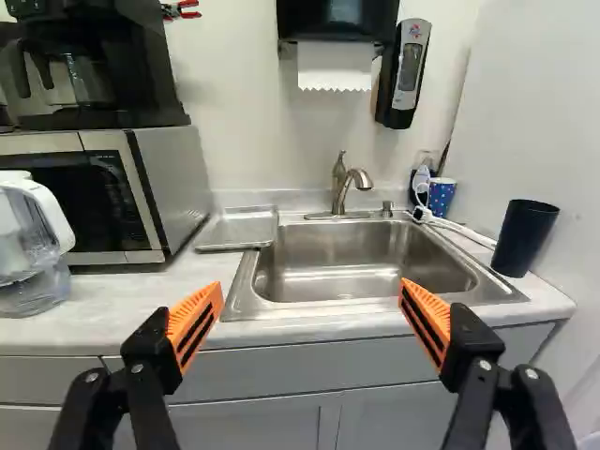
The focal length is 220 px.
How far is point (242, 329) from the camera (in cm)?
40.2
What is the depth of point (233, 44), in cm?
69.1
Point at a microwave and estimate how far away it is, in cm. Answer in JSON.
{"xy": [183, 183], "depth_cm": 62.9}
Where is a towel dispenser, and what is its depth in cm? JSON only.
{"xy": [337, 20], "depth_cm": 52.4}
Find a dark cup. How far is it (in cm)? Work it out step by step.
Pixel: (525, 236)
Edges: (510, 277), (536, 200)
Size in the image = sqrt((536 - 510)^2 + (277 - 200)^2) = 81 px
True size ≈ 18.6 cm
Depth = focal length * true size / size in the image = 220 * 18.6 / 81 = 50.5 cm
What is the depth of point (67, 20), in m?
0.39
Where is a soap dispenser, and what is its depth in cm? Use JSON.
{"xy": [409, 75], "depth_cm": 69.5}
